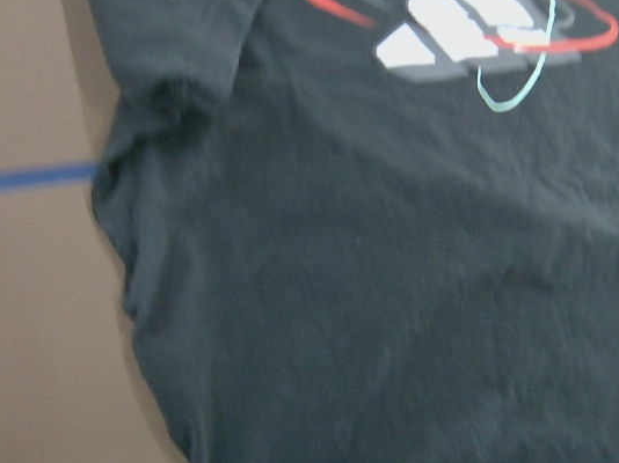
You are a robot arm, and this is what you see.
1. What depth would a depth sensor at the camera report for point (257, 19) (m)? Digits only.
0.323
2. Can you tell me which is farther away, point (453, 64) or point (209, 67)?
point (453, 64)
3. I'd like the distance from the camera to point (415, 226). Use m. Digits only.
0.301
